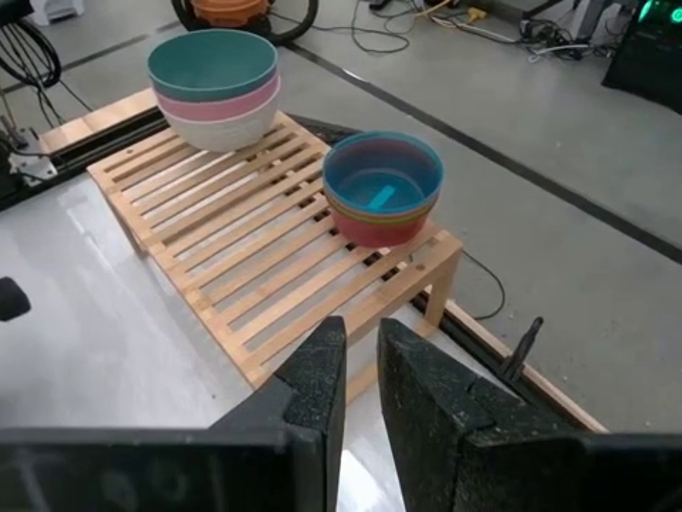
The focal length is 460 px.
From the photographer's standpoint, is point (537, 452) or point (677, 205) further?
point (677, 205)

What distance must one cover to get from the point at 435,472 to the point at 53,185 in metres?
0.98

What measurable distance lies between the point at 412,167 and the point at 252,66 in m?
0.25

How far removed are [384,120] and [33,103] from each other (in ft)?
6.57

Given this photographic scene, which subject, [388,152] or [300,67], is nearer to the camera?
[388,152]

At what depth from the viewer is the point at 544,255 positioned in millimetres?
1770

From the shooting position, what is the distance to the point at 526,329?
1.56 metres

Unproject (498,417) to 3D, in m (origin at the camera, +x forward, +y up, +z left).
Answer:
(0.061, -0.021, -0.021)

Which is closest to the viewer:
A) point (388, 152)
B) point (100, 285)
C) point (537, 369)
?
point (388, 152)

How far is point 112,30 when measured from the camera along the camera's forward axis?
10.781 ft

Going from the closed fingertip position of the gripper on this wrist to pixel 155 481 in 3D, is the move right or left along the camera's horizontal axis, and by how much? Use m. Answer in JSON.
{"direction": "left", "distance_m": 0.020}

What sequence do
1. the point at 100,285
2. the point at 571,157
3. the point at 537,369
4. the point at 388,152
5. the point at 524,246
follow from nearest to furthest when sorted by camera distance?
the point at 388,152, the point at 100,285, the point at 537,369, the point at 524,246, the point at 571,157

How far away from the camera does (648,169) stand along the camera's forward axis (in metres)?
2.08

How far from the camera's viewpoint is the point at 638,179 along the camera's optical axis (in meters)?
2.04

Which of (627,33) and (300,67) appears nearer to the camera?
(627,33)

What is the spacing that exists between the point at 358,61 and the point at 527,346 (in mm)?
2618

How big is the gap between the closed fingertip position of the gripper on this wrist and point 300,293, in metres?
0.34

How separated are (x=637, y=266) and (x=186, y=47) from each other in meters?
1.76

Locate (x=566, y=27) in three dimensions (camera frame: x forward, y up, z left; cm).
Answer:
(291.7, 142.5, -140.2)

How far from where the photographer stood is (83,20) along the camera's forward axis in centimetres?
341.2

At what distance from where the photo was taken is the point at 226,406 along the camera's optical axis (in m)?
0.56

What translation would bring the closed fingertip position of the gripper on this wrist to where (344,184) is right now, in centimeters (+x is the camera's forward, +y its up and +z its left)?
(38.0, 9.5, 0.2)

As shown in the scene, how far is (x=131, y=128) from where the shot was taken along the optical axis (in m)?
0.97

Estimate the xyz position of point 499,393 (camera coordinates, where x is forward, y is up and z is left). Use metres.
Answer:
(0.069, -0.020, -0.023)

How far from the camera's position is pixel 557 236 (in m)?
1.83

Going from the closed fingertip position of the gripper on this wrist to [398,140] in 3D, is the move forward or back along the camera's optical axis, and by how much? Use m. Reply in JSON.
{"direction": "forward", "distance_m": 0.379}

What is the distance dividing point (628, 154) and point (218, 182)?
219.8 centimetres
